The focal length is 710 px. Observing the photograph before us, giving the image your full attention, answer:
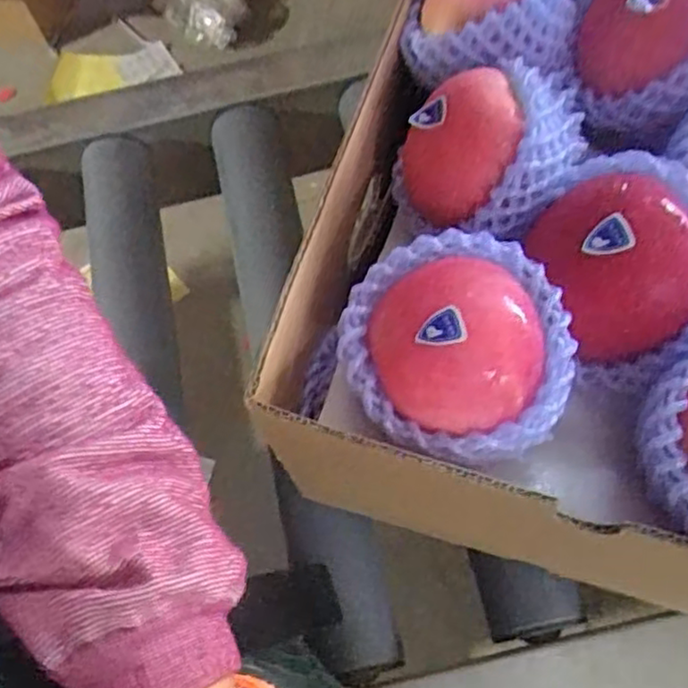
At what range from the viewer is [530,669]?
40.2cm

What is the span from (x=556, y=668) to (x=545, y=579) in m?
0.049

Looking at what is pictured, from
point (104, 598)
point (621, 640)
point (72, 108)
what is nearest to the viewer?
point (104, 598)

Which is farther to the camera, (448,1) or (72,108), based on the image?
(72,108)

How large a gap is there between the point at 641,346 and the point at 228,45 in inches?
51.51

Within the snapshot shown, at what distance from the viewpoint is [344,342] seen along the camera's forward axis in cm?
31.7

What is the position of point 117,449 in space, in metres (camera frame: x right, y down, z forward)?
(-0.076, 0.036, 0.238)

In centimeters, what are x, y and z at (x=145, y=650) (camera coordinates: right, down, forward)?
(-5.9, 9.1, 21.0)

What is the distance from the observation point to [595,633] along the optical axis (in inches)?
16.00

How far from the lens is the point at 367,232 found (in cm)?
41.8

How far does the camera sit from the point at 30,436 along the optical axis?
0.234 meters

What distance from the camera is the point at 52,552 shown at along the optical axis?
0.218 metres

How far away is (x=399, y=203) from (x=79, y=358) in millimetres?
209

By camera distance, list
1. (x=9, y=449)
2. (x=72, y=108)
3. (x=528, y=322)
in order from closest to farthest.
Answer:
(x=9, y=449)
(x=528, y=322)
(x=72, y=108)

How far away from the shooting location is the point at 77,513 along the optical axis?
21.9 cm

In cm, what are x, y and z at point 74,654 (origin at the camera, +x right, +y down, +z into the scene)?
(-8.2, 9.4, 21.5)

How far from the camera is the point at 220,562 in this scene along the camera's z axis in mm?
232

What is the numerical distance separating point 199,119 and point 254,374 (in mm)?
404

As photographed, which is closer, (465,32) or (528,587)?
(465,32)

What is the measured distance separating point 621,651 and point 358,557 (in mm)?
161

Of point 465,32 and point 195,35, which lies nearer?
point 465,32

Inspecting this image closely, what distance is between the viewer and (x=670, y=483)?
0.915 ft
